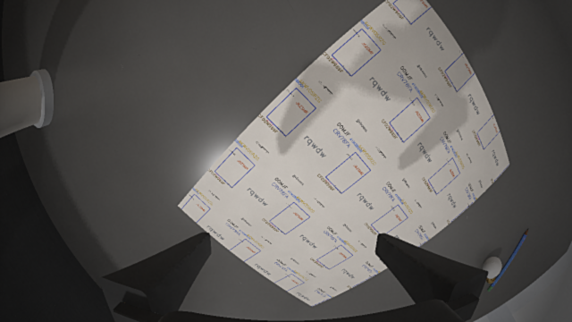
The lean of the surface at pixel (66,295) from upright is 0 deg.
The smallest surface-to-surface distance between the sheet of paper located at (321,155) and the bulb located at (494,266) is 0.12 metres.
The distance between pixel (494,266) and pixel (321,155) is 0.29 metres.
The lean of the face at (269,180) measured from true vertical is 90 deg.
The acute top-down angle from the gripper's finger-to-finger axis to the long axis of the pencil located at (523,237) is 89 deg.
